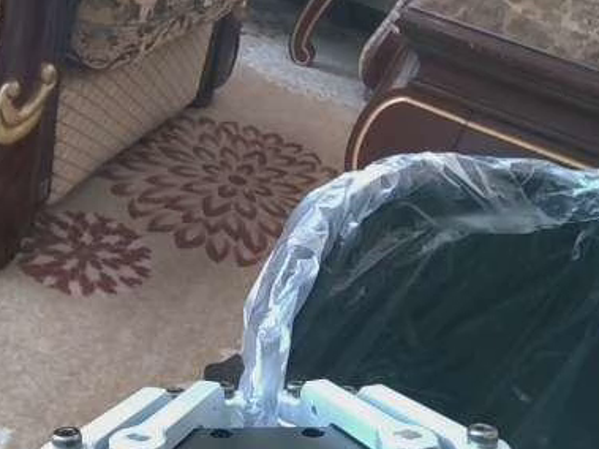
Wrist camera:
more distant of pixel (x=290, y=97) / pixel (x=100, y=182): Pixel (x=290, y=97)
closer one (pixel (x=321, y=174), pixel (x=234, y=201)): Pixel (x=234, y=201)
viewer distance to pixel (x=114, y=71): 0.98 meters
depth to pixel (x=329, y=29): 2.57 meters
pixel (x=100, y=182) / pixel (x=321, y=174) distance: 0.53 meters
